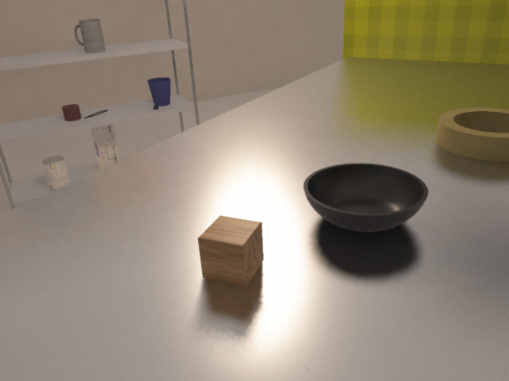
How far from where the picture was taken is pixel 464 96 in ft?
2.138

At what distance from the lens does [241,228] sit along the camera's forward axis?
0.933 feet

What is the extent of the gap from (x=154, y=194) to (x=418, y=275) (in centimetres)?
23.7

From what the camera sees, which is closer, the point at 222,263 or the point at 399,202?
the point at 222,263

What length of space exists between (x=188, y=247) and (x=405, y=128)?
1.096 ft

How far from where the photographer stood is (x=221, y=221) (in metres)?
0.293

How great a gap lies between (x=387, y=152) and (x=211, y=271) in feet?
0.878

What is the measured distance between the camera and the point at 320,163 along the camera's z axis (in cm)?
45.2

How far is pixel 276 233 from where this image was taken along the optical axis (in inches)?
13.19

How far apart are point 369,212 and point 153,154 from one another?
259 mm

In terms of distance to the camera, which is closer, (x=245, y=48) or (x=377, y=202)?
(x=377, y=202)

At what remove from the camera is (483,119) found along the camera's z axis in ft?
1.664

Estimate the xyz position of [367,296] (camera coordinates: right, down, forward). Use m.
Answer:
(0.067, 0.063, 0.266)

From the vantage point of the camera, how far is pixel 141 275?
296 millimetres

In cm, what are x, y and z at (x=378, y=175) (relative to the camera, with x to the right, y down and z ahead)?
(10.3, -1.3, 37.3)

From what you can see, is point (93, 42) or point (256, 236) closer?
point (256, 236)

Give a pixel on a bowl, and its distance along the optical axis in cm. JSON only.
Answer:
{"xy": [365, 195], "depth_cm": 37.1}

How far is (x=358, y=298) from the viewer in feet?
0.870
